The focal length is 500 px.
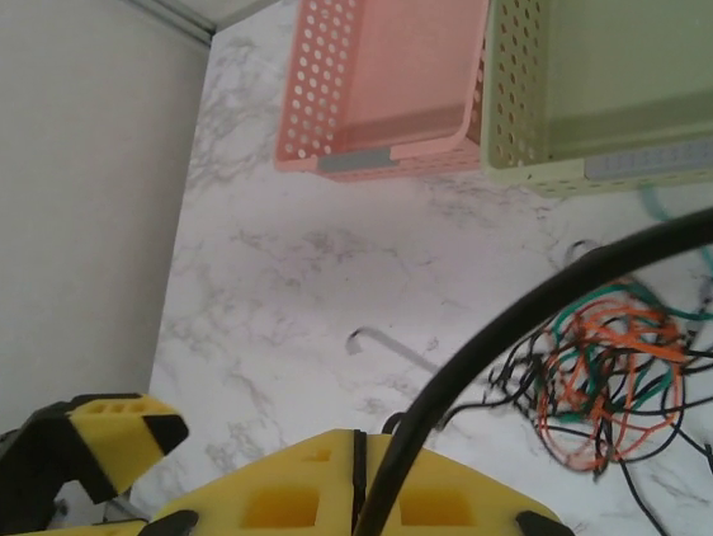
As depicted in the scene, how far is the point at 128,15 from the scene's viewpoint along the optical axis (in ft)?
2.441

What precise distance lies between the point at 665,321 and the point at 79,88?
75.2 cm

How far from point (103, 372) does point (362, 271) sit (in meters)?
0.466

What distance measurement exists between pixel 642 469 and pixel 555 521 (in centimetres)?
29.8

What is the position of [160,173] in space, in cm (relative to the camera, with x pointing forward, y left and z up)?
(78.5, 30.8, 14.9)

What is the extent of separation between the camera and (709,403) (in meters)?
0.287

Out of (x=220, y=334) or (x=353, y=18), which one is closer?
(x=353, y=18)

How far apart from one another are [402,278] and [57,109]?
54.8cm

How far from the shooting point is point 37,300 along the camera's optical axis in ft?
2.156

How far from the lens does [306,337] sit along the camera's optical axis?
0.518 m

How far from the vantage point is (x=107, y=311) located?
2.381 ft

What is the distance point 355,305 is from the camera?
0.481m

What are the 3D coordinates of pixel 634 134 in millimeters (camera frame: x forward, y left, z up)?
(337, -189, 91)

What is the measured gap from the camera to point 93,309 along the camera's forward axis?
0.711 meters

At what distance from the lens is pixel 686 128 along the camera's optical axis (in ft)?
1.041

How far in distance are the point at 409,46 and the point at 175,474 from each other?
0.572m

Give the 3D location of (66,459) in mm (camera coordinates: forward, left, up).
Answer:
(280, 163, -107)

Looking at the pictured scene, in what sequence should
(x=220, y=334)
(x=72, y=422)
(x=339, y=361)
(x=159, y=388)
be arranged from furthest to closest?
(x=159, y=388)
(x=220, y=334)
(x=339, y=361)
(x=72, y=422)

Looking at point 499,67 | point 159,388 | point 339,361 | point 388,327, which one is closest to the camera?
point 499,67

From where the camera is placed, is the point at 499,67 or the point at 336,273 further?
the point at 336,273

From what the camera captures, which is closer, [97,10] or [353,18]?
[353,18]

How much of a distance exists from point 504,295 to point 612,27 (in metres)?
0.210

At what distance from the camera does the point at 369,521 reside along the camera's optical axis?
61 millimetres
